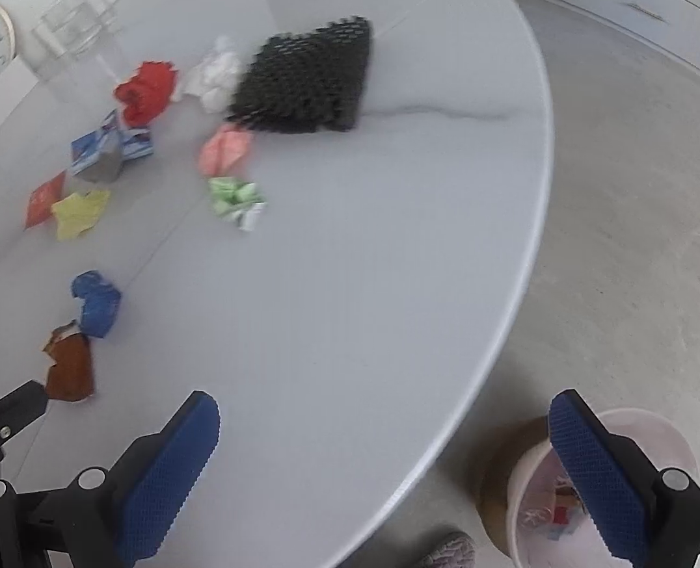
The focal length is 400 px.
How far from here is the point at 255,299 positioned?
255 millimetres

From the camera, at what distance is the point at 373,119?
11.47 inches

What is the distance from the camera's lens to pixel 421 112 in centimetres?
28.5

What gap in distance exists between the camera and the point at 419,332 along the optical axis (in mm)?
225

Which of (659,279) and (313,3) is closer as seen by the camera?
(313,3)

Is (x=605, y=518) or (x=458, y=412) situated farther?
(x=458, y=412)

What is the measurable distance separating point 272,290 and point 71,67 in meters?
0.661

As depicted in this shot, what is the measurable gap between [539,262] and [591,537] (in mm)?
713

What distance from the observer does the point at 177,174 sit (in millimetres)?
317

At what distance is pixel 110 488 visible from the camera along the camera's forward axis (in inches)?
2.61

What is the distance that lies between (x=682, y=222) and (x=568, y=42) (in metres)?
0.912

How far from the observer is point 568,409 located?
0.302 feet

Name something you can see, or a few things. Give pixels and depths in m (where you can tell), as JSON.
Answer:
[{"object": "white trash bin", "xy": [605, 563], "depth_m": 0.357}, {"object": "black mesh mat", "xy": [309, 79]}]

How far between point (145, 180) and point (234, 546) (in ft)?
1.000

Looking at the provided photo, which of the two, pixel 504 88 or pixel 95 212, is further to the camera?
pixel 95 212

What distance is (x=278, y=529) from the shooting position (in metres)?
0.199

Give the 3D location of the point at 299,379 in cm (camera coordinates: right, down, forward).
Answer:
(-3.0, 5.6, 23.0)

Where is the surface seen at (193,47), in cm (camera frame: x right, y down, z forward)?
(-19.8, -28.8, 40.4)
